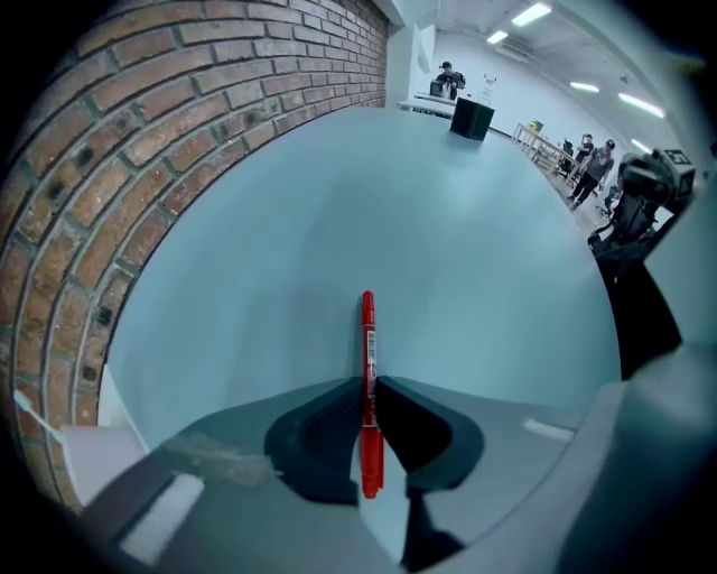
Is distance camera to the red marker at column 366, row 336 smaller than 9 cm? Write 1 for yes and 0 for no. 0
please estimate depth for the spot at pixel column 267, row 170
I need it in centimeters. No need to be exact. ~24 cm
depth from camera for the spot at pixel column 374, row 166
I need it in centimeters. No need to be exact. ~23 cm
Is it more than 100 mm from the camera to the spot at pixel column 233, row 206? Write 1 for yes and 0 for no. 1
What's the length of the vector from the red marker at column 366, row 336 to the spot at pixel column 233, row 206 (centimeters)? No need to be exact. ~26 cm
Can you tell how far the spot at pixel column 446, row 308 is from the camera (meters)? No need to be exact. ~0.13 m
